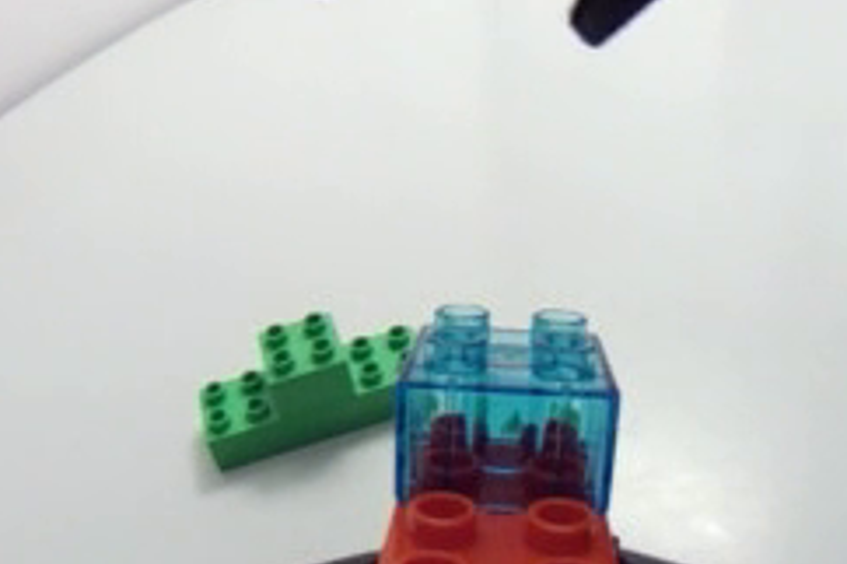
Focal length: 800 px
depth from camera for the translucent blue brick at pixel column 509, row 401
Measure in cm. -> 11.3 centimetres
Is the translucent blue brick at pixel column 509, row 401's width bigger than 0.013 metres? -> yes
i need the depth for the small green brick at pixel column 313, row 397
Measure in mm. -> 303 millimetres
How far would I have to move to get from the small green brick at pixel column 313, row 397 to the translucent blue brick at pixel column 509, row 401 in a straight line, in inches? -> 8.0 inches
